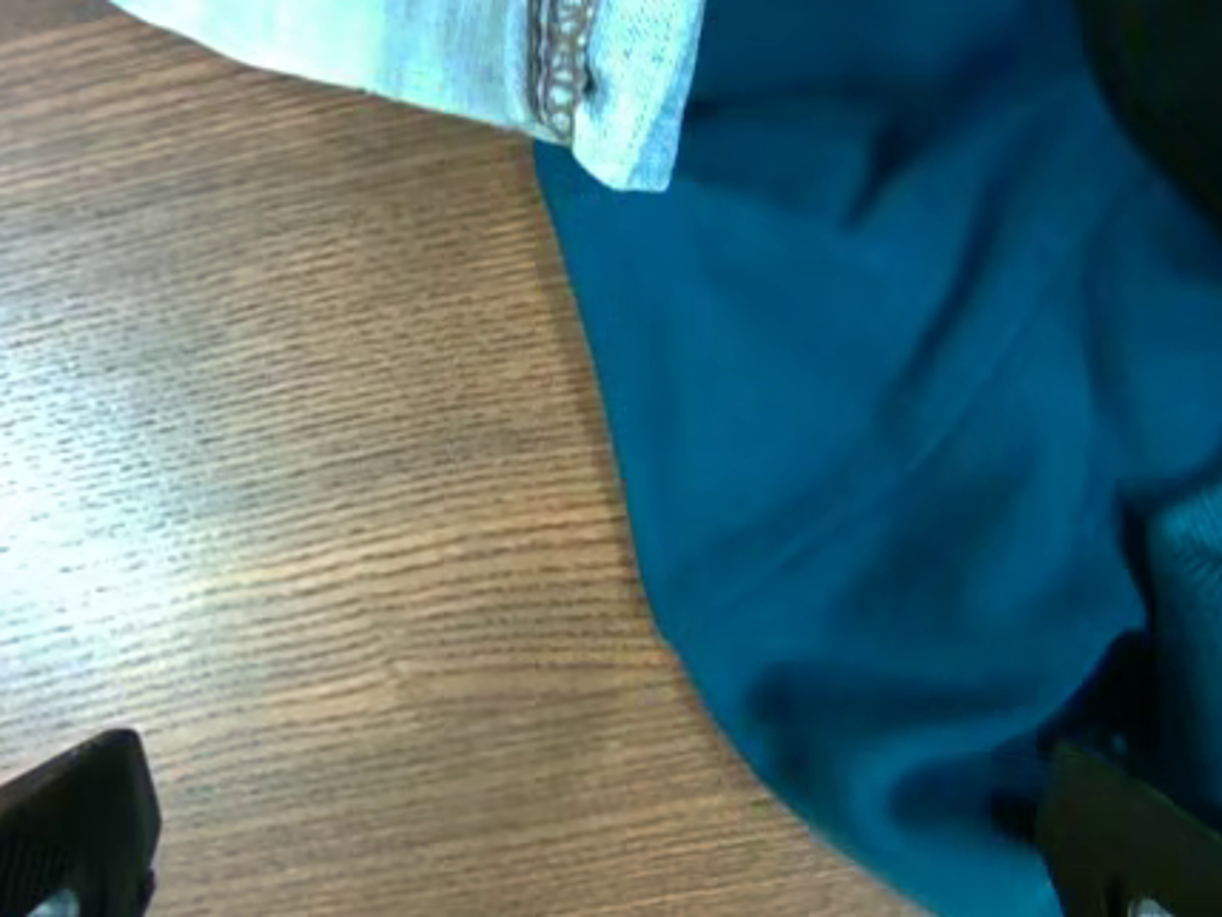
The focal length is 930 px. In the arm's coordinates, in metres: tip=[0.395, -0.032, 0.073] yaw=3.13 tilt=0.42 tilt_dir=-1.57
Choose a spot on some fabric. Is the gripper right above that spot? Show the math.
Fabric: at (559, 18)
Where the gripper would land: (623, 620)
Error right in the picture ≈ -0.007 m
Error up in the picture ≈ 0.085 m
Picture right, in the arm's axes = (cos(yaw), sin(yaw)) = (cos(3.13), sin(3.13)) = (-1.000, 0.012)
Picture up, in the arm's axes = (-sin(yaw), cos(yaw)) = (-0.012, -1.000)
Move = error right × picture right + error up × picture up = -0.007 × (-1.000, 0.012) + 0.085 × (-0.012, -1.000) = (0.006, -0.085) m
Target = tip + move = (0.395, -0.032) + (0.006, -0.085) = (0.401, -0.117) m
Length of the move = √(0.006² + (-0.085)²) = 0.085 m
Lined up (within 0.02 m)? 0.085 ≥ 0.02, so no
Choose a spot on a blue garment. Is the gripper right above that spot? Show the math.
Blue garment: at (947, 354)
Where the gripper would land: (623, 620)
Error right in the picture ≈ 0.054 m
Error up in the picture ≈ 0.049 m
Picture right, in the arm's axes = (cos(yaw), sin(yaw)) = (cos(3.13), sin(3.13)) = (-1.000, 0.012)
Picture up, in the arm's axes = (-sin(yaw), cos(yaw)) = (-0.012, -1.000)
Move = error right × picture right + error up × picture up = 0.054 × (-1.000, 0.012) + 0.049 × (-0.012, -1.000) = (-0.055, -0.048) m
Target = tip + move = (0.395, -0.032) + (-0.055, -0.048) = (0.340, -0.080) m
Length of the move = √((-0.055)² + (-0.048)²) = 0.073 m
Lined up (within 0.02 m)? 0.073 ≥ 0.02, so no
